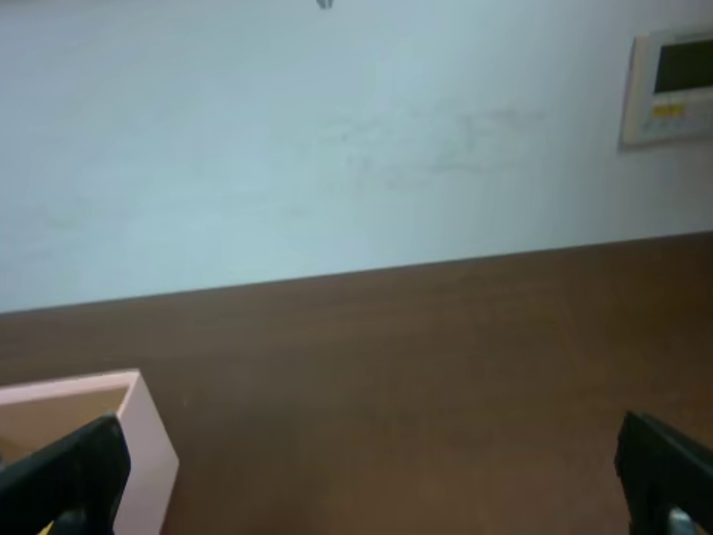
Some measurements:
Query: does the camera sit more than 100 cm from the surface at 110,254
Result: Nope
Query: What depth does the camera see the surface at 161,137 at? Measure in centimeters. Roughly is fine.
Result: 58
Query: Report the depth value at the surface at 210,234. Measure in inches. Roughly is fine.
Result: 25
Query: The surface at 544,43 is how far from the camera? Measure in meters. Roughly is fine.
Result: 0.54
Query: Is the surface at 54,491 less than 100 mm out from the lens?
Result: Yep
